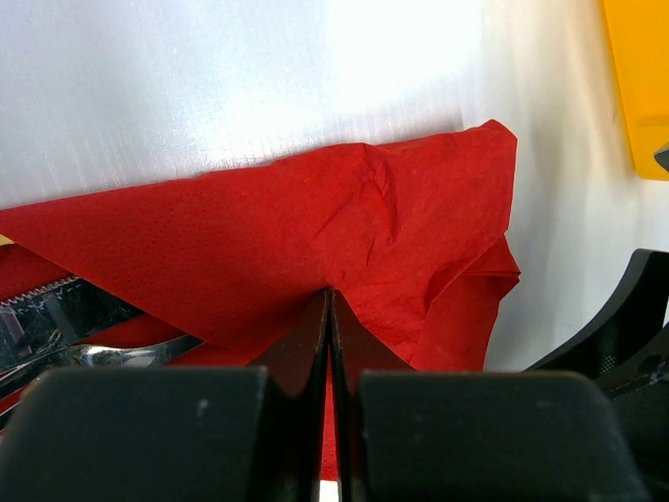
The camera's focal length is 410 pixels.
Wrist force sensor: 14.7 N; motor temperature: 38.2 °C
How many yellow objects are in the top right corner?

One yellow object

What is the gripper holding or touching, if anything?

The gripper's fingertips are on the red cloth.

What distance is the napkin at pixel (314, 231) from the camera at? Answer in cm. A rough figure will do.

14 cm

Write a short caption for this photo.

Robot gripper over a folded red cloth

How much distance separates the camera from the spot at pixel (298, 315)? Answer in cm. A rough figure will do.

14 cm

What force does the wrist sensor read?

The wrist force sensor reads 14.7 N.

